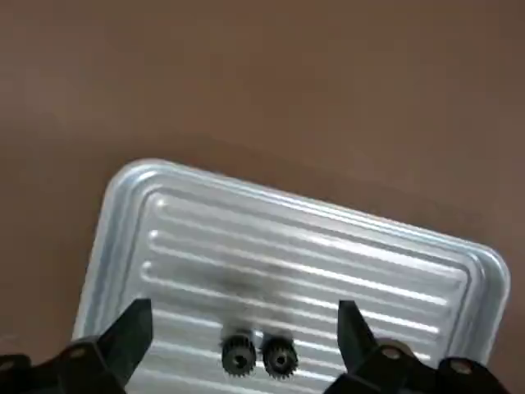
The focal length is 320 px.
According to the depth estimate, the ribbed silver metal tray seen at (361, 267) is 20.9cm from the camera.
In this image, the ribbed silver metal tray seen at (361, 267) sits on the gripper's right.
